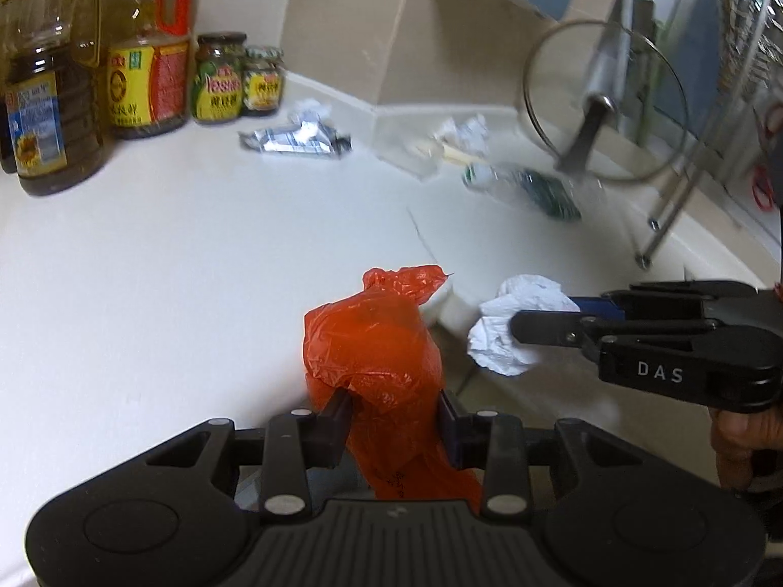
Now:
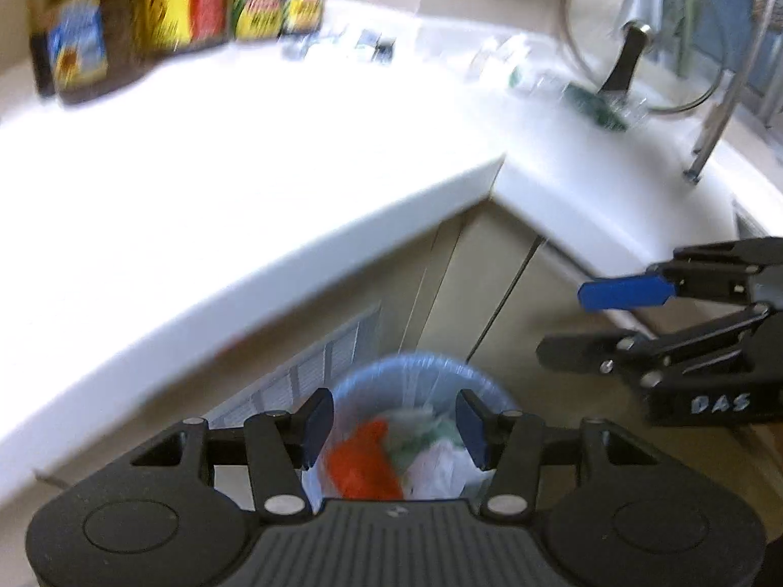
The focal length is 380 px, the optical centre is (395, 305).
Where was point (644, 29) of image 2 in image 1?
[606, 102]
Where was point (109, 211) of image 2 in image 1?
[81, 361]
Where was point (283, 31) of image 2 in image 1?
[243, 111]
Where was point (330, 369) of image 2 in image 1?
hidden
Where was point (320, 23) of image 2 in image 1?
[279, 102]
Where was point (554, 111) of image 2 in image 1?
[508, 207]
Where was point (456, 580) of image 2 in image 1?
on the gripper
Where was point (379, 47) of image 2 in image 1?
[336, 139]
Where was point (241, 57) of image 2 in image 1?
[200, 145]
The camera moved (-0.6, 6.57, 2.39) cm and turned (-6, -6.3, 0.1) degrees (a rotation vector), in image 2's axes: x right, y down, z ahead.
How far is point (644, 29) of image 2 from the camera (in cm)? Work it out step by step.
Same point in image 1: (606, 102)
Lens distortion: too large to triangulate
Depth ~ 40.0 cm
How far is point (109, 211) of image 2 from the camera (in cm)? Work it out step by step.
Same point in image 1: (81, 361)
Lens distortion: too large to triangulate
Depth ~ 16.0 cm
